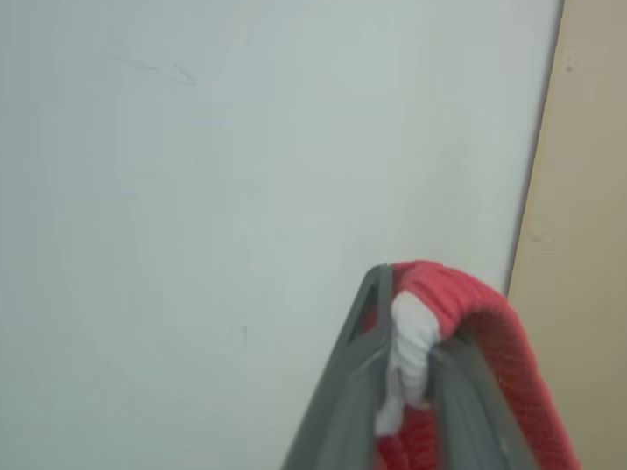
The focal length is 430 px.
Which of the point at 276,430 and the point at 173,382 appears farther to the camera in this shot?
the point at 276,430

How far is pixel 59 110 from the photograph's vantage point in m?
0.453

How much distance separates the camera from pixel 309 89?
644 mm

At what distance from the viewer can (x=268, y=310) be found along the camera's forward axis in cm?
65.3

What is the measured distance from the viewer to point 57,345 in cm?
47.2

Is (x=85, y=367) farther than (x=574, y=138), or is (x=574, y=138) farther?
(x=574, y=138)

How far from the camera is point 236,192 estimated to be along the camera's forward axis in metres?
0.591

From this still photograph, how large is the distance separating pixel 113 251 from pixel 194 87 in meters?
0.211

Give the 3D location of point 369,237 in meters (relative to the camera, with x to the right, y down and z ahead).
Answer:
(0.104, 0.005, 0.782)

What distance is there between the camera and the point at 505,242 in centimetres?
114.1

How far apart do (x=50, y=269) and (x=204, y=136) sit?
0.221 meters

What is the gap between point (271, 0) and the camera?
1.908 feet

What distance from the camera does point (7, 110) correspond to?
1.395ft

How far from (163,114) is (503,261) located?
95.4cm

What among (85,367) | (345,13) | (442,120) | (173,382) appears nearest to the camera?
(85,367)

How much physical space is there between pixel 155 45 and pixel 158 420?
17.56 inches

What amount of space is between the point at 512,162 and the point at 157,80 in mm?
968

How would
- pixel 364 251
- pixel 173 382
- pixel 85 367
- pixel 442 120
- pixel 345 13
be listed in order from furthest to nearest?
pixel 442 120 > pixel 364 251 > pixel 345 13 > pixel 173 382 > pixel 85 367

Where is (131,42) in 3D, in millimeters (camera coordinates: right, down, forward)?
(-187, -200, 487)

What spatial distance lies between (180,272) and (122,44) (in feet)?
0.842

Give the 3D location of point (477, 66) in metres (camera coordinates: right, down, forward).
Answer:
(0.368, -0.381, 0.929)

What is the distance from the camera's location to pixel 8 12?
0.417 meters

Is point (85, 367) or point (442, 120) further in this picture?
point (442, 120)
